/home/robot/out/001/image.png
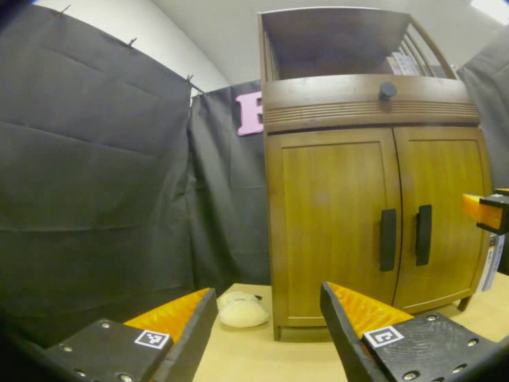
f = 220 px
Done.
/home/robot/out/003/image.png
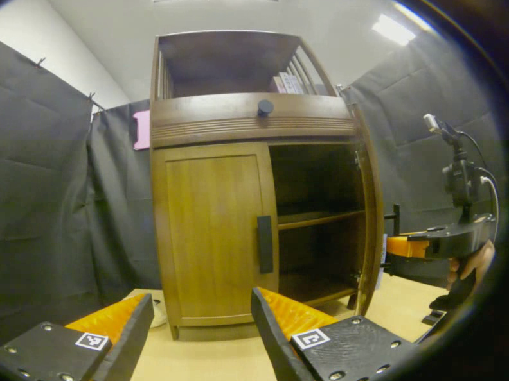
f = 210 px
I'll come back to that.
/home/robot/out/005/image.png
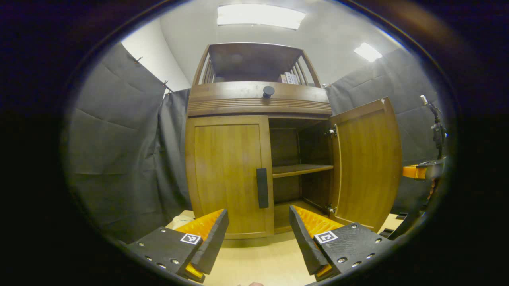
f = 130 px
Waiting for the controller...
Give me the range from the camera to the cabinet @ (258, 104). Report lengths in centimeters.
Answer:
43.3
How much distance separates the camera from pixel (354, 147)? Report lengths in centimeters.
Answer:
39.6
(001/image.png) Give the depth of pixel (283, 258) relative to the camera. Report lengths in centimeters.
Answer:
47.1
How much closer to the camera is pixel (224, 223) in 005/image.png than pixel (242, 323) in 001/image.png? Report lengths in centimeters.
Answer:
41.7
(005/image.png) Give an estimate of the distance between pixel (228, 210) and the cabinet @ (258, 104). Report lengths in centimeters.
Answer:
43.9
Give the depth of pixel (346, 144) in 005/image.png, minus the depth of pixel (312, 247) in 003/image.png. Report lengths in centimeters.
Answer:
-45.3
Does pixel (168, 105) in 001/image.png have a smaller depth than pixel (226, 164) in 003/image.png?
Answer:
no
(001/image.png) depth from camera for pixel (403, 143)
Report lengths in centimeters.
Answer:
41.4
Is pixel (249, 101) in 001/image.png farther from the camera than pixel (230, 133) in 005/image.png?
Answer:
yes
